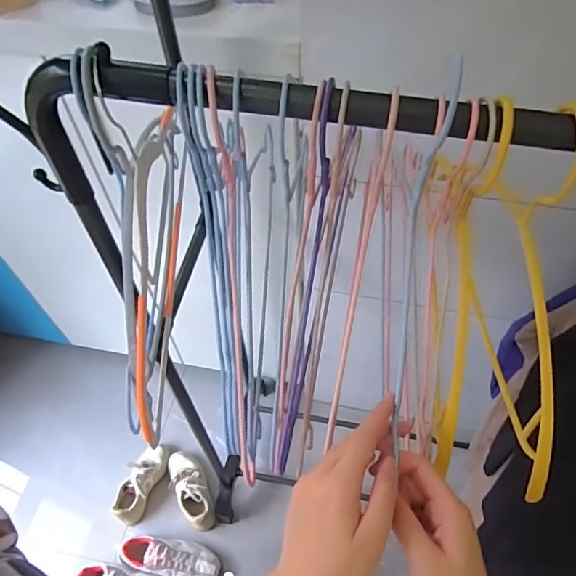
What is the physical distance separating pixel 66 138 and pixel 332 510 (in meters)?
0.37

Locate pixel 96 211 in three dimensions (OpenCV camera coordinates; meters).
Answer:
(-0.189, -0.070, 0.485)

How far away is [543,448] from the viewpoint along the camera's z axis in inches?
13.17

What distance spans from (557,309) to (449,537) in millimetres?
570

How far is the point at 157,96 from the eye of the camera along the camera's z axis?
386 millimetres

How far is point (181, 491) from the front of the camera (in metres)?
1.27

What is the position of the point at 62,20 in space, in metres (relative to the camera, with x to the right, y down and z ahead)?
(-0.344, -0.397, 0.796)

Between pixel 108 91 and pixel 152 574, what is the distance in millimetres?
1223

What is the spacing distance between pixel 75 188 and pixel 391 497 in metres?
0.38

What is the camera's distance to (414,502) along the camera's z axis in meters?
0.31

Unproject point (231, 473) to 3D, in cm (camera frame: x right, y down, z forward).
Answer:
(-15.6, 51.9, 124.7)

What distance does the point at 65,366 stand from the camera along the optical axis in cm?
199.3

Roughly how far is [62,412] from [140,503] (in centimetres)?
108.3

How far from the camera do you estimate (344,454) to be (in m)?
0.30

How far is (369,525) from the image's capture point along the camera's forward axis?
0.897 feet

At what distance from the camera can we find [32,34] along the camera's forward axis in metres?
0.81

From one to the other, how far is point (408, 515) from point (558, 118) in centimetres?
27.6

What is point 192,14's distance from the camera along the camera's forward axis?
73.5cm
